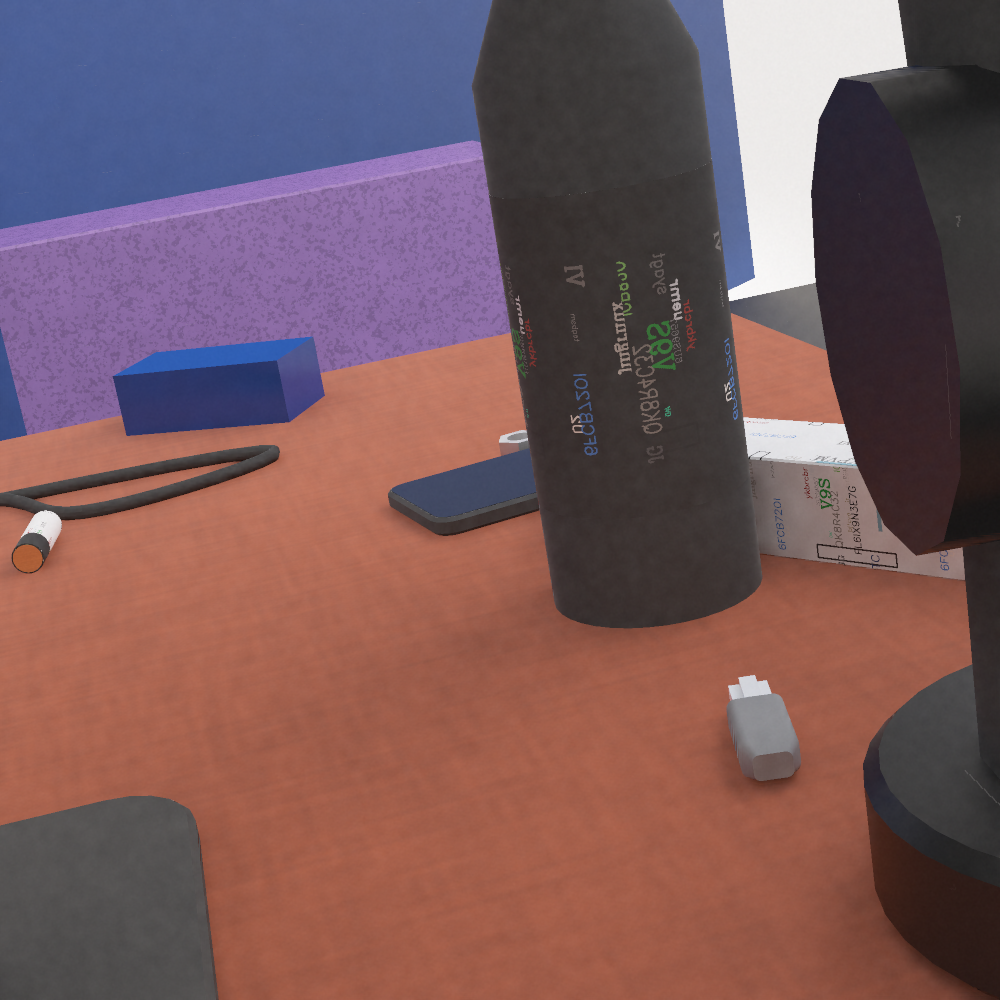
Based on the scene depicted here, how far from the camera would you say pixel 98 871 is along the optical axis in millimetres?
464

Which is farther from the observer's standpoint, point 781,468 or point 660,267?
point 781,468

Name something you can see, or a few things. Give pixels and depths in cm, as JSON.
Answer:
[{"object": "battery", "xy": [36, 542], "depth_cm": 76.6}, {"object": "plug", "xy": [762, 731], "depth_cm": 47.6}]

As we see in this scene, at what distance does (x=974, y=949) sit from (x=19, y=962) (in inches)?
8.96

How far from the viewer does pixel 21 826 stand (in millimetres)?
498

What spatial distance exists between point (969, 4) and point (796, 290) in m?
5.41

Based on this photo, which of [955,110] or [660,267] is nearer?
[955,110]

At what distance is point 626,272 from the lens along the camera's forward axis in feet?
1.82

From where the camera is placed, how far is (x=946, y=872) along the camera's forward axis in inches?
14.19

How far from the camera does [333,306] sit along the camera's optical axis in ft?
8.41

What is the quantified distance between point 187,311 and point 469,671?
6.588 ft

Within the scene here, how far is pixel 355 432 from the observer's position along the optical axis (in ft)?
3.00

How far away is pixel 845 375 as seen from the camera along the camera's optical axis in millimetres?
390

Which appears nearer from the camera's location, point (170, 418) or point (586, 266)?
point (586, 266)

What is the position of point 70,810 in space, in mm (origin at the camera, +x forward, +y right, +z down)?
(503, -125, 91)

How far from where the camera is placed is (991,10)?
32.7 cm

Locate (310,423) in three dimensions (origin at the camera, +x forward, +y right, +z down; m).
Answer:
(0.951, -0.104, -0.042)

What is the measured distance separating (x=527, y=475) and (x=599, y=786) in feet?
0.95
